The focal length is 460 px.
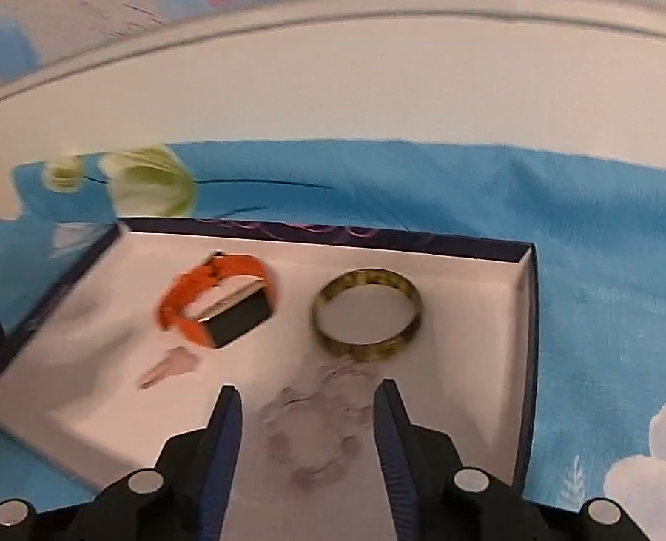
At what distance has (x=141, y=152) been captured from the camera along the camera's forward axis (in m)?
0.396

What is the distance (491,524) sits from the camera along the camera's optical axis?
0.065 m

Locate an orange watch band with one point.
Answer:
[218,307]

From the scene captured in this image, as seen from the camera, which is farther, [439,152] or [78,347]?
[439,152]

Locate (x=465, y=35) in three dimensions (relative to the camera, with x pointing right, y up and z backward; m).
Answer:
(0.086, 0.150, -0.254)

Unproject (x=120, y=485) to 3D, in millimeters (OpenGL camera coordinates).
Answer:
(-39, -40, -71)

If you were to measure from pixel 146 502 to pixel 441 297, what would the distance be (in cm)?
20.5

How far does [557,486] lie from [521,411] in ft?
0.125

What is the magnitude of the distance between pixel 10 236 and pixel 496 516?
531 mm

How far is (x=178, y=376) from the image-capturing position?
236 mm

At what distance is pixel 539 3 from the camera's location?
0.221 meters

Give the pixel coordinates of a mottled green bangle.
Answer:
[366, 318]

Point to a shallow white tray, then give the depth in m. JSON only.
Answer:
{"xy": [514, 366], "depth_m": 0.206}

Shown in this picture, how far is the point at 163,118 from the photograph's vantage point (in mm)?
378

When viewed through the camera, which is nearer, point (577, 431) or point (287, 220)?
point (577, 431)

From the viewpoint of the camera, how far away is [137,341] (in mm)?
260

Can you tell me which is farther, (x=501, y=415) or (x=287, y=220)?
(x=287, y=220)

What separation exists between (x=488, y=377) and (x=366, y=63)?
0.714ft

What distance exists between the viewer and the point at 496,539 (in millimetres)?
61

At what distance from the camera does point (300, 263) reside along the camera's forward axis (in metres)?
0.284

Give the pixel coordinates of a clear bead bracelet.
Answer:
(314, 437)
